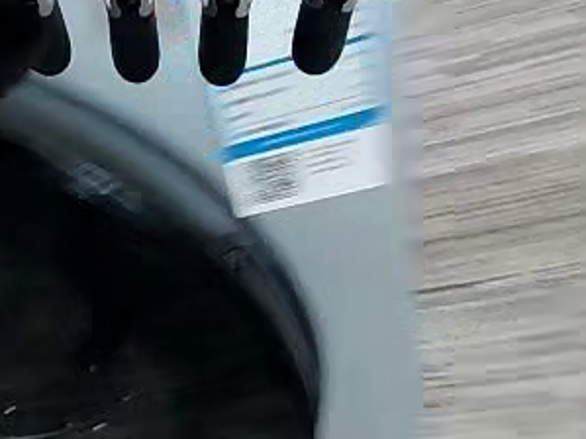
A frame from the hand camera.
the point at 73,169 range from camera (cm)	24.0
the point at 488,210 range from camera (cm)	88.0
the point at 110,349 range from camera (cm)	28.4
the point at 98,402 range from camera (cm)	30.3
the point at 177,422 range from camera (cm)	31.2
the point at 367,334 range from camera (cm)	31.8
